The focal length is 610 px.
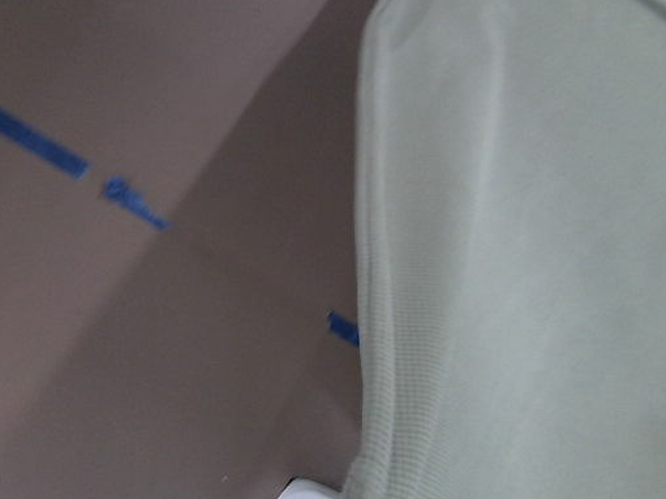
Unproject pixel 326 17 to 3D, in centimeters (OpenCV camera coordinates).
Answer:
(-0.3, -12.0, 31.2)

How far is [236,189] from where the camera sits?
31.1 cm

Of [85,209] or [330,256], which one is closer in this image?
[85,209]

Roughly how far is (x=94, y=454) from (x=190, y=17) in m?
0.225

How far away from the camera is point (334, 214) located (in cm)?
32.4

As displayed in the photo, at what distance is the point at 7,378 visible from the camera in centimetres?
29.5

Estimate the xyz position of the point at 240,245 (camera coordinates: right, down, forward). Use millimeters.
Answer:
(-48, -2, 314)

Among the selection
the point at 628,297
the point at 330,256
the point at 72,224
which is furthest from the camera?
the point at 628,297

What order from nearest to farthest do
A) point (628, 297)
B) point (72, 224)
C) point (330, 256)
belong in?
point (72, 224) < point (330, 256) < point (628, 297)

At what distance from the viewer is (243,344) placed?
321 mm

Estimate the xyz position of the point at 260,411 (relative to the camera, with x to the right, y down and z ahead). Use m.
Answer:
(-0.039, 0.087, 0.327)

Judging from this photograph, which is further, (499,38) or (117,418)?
(499,38)

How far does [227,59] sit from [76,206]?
104 mm

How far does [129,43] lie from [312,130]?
0.098 meters

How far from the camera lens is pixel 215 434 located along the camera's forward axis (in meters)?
0.323

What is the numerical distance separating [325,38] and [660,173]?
21.6 centimetres

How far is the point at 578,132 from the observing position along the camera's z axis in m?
0.345

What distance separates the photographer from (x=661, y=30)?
14.17 inches

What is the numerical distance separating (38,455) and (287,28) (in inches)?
9.82

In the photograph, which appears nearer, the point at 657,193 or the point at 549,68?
the point at 549,68

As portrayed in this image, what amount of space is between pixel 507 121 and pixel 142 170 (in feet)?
0.636

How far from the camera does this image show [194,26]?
0.298 metres

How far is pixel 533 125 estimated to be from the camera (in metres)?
0.335
